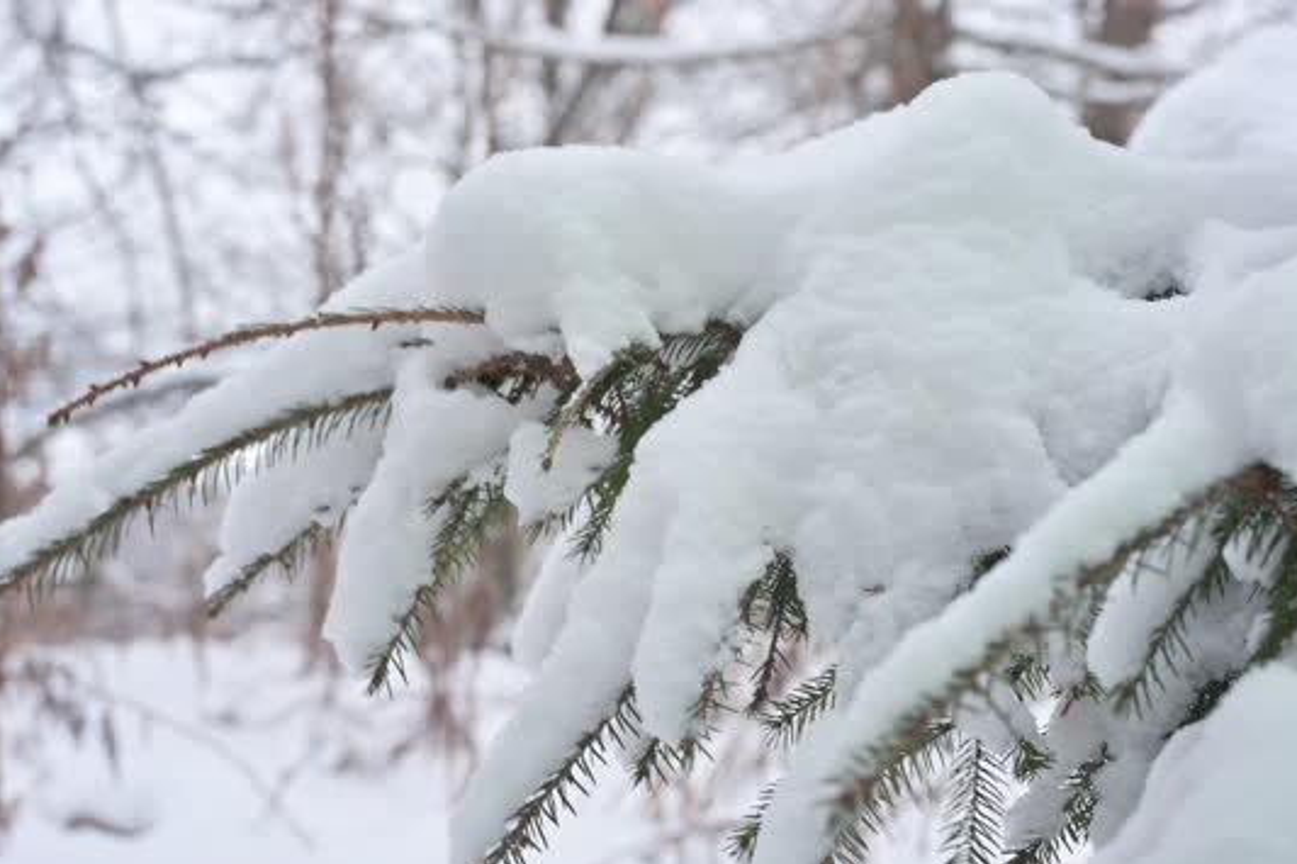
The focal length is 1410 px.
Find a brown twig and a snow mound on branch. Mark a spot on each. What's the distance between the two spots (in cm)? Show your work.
Brown twig: pixel (259, 337), depth ≈ 54.1 cm
Snow mound on branch: pixel (784, 205), depth ≈ 55.8 cm
Gap in the image plane ≈ 20.9 cm
Depth gap = 55.8 - 54.1 = 1.7 cm
Total distance = √(gap in the image plane² + depth gap²) = √(20.9² + 1.7²) = 21.0 cm
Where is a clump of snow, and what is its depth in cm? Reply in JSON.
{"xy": [405, 500], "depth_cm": 55.3}
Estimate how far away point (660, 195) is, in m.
0.546
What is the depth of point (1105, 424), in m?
0.503
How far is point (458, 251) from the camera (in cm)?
53.6
